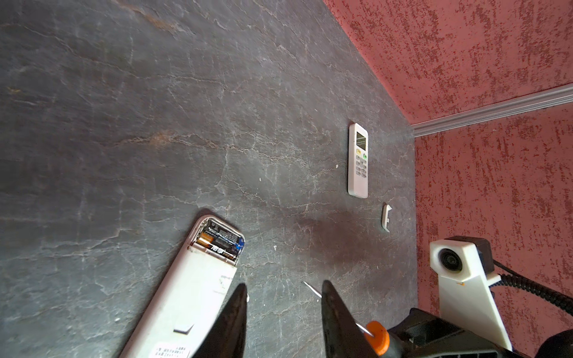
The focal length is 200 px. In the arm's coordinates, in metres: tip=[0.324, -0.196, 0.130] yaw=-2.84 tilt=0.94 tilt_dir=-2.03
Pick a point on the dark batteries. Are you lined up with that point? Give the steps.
Dark batteries: at (221, 240)
Going straight down, the gripper lands at: (197, 259)
Error right in the picture ~ 0.024 m
Error up in the picture ~ 0.011 m
Picture right, in the arm's axes = (cos(yaw), sin(yaw)) = (cos(-2.84), sin(-2.84)) = (-0.955, -0.297)
Picture up, in the arm's axes = (-sin(yaw), cos(yaw)) = (0.297, -0.955)
Move = error right * picture right + error up * picture up = 0.024 * (-0.955, -0.297) + 0.011 * (0.297, -0.955) = (-0.020, -0.018) m
Target = tip + move = (0.324, -0.196) + (-0.020, -0.018) = (0.304, -0.214) m
Distance to move = sqrt((-0.020)**2 + (-0.018)**2) = 0.027 m
Lined up (within 0.02 m)? 0.027 >= 0.02, so no
